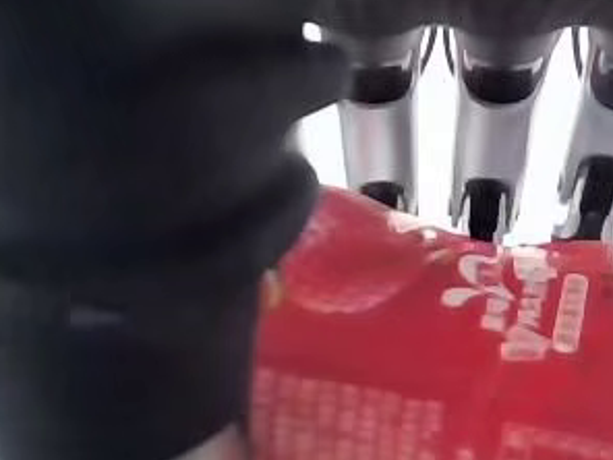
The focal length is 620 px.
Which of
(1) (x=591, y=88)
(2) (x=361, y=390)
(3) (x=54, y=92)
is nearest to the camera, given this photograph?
(3) (x=54, y=92)

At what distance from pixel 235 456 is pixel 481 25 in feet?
0.217

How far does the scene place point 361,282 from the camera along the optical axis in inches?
3.66

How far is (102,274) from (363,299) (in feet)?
0.142

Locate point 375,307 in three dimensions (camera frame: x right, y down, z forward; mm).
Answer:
(10, 11, 91)

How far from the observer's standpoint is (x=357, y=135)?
0.459ft

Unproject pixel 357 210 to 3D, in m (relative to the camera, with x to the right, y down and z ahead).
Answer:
(0.008, -0.003, 0.102)

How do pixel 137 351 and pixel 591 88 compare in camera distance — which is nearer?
pixel 137 351

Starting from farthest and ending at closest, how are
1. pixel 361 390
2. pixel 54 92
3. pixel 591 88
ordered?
1. pixel 591 88
2. pixel 361 390
3. pixel 54 92

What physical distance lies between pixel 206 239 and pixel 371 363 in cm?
3.7

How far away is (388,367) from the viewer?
0.086 meters

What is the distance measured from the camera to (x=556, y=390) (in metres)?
0.081

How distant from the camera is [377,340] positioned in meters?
0.088

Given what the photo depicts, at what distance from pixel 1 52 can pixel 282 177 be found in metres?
0.025

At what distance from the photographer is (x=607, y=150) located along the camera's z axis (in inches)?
5.05

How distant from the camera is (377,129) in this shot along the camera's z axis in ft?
0.451

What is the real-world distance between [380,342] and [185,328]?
1.35 inches

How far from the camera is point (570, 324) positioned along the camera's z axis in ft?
0.283

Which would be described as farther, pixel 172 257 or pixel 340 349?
pixel 340 349

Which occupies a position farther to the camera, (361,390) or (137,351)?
(361,390)

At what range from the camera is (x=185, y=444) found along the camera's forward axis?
2.67 inches

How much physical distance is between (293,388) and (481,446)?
0.027 metres

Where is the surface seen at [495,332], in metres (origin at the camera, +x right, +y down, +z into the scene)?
(0.027, 0.015, 0.087)
